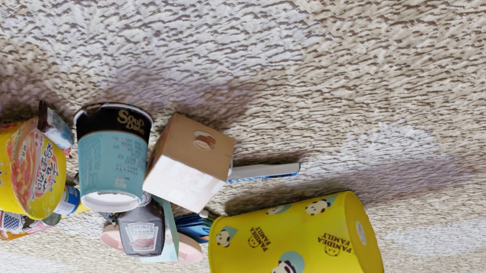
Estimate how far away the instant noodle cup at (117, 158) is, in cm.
75.9
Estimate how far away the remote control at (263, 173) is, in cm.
90.3
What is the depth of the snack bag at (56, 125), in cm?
75.8
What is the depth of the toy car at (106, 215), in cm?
96.3
